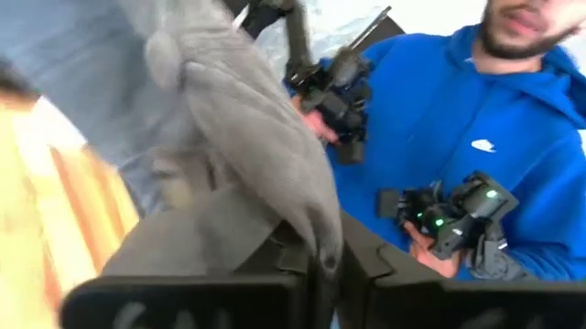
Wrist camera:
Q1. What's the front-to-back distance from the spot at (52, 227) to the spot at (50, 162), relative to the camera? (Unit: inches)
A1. 2.4

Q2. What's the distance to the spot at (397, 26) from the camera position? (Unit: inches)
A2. 79.6

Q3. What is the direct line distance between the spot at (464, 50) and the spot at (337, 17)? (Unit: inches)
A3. 68.5

